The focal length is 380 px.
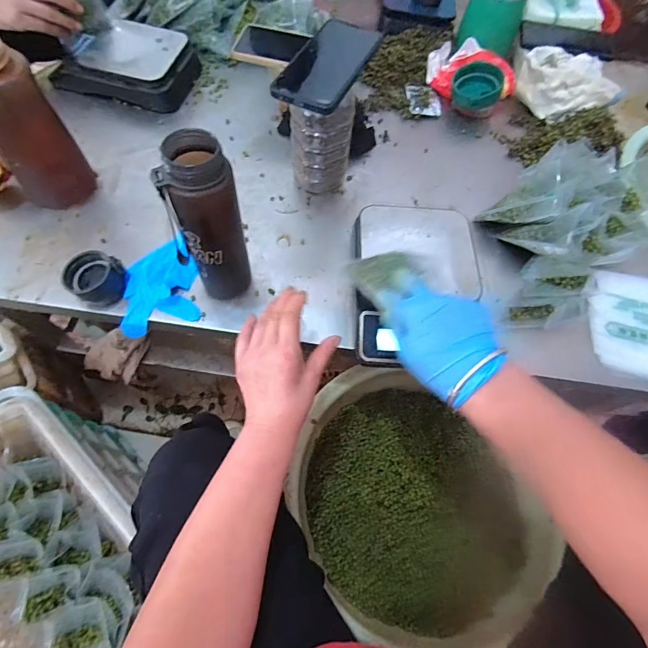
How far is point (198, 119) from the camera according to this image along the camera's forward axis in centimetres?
64.5

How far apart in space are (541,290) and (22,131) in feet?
2.203

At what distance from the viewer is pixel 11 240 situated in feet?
1.674

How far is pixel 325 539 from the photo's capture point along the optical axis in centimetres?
52.4

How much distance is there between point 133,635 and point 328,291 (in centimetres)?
37.7

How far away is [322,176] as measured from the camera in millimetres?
550

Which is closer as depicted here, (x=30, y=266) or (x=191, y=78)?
(x=30, y=266)

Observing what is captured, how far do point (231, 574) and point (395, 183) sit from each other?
548 millimetres

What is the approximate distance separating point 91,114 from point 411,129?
1.767 ft

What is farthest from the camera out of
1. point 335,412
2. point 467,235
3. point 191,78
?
point 191,78

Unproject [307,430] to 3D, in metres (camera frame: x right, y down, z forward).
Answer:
(-0.023, 0.150, 0.532)

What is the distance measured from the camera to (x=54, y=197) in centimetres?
52.4

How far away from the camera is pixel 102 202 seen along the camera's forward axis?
551 mm

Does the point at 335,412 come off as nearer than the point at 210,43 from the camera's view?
Yes

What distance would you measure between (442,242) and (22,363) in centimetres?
69.5

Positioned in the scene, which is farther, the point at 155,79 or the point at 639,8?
the point at 639,8

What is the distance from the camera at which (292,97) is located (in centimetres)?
40.7

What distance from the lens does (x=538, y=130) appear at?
0.641 m

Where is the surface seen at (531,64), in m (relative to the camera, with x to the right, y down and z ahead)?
(0.361, -0.450, 0.655)

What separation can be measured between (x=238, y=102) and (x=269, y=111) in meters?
0.064

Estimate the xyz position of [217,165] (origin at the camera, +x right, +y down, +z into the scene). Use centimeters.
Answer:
(-9.6, -14.3, 34.0)

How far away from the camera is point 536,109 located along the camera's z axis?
2.200ft

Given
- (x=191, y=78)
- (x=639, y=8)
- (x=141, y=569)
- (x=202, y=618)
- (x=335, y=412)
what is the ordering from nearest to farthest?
(x=202, y=618), (x=141, y=569), (x=335, y=412), (x=191, y=78), (x=639, y=8)
